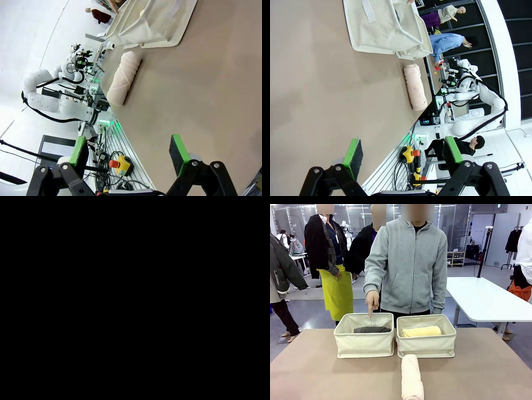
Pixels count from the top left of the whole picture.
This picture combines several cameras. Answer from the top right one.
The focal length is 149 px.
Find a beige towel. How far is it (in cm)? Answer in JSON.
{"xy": [415, 87], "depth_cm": 66.3}
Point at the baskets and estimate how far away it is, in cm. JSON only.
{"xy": [385, 28], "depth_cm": 32.6}
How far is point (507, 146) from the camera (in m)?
2.803
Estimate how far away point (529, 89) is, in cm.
301.7
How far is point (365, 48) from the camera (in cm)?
40.0
